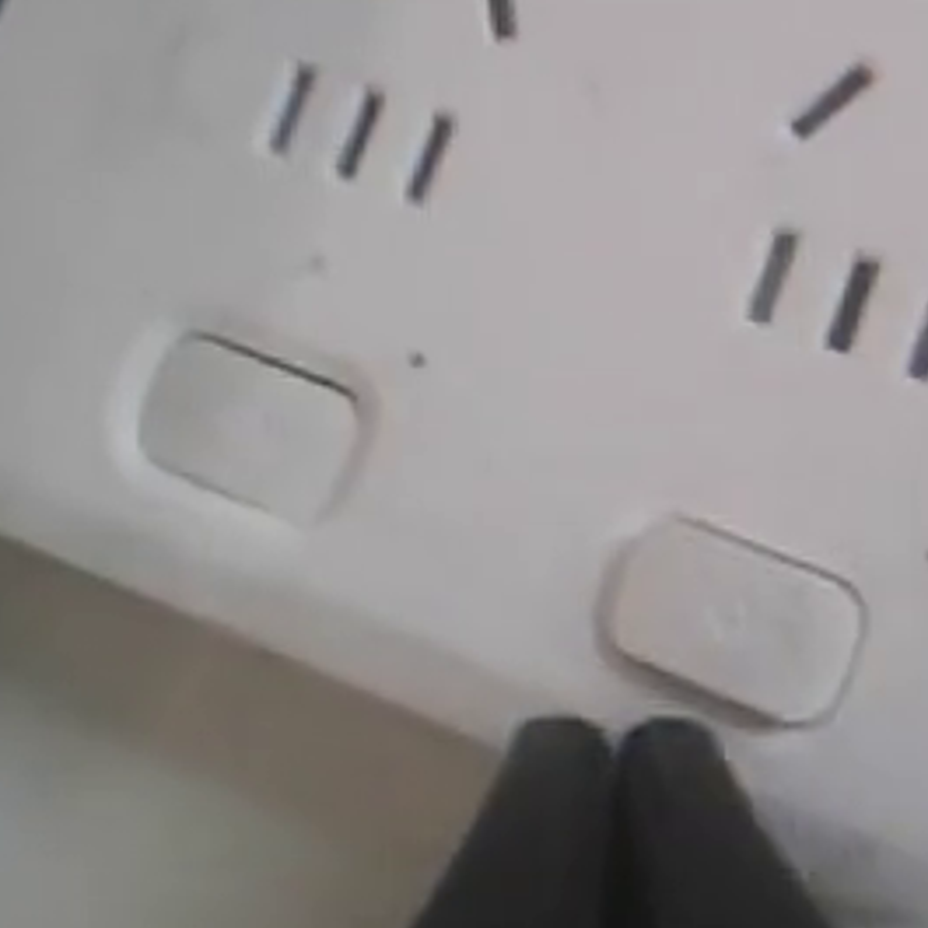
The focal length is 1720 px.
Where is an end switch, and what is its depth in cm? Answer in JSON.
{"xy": [733, 614], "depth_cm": 12.0}
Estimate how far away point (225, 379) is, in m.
0.131
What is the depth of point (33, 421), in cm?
13.4
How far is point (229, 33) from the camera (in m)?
0.138
